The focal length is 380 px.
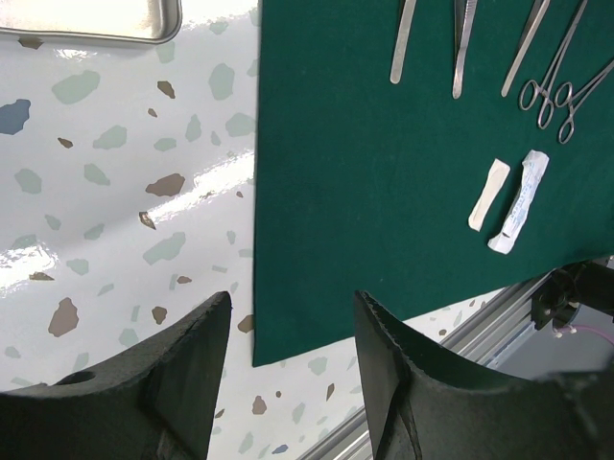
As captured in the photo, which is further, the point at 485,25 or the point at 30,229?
the point at 485,25

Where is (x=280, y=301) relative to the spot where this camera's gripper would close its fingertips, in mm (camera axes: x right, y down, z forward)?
(-16, 25, 124)

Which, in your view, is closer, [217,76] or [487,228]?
[217,76]

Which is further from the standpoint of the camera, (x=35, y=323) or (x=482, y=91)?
(x=482, y=91)

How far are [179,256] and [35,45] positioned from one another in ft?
0.392

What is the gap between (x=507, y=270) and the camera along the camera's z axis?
0.441m

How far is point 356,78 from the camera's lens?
0.245m

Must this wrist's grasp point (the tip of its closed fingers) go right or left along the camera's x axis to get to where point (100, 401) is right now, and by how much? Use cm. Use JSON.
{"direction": "left", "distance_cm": 2.3}

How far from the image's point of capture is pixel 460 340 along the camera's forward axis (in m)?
0.438

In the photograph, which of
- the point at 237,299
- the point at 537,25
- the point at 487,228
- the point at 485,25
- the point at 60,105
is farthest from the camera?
the point at 487,228

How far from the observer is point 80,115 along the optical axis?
0.172m

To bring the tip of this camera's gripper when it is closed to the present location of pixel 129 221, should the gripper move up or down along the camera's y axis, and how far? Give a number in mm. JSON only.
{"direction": "up", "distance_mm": 30}

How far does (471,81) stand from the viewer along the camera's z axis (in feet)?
1.002

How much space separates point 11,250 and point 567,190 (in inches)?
21.39

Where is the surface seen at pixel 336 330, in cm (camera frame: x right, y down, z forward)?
(1.9, 8.2, 31.5)

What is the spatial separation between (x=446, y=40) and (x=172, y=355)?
0.948 ft

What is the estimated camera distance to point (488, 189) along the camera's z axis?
14.42 inches

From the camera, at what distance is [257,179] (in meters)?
0.231

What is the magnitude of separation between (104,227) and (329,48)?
0.166 metres

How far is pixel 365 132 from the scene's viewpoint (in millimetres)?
264

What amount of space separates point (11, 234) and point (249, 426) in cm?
21.9

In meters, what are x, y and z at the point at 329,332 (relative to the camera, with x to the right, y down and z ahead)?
(0.013, 0.082, 0.311)

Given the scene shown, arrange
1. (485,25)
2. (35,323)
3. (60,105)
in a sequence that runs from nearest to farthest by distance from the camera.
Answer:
(60,105) → (35,323) → (485,25)

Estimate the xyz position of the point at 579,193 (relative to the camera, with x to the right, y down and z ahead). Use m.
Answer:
(0.346, -0.052, 0.481)

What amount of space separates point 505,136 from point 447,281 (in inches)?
5.94

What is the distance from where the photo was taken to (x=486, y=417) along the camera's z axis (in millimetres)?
47

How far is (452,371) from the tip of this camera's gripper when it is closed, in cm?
8.4
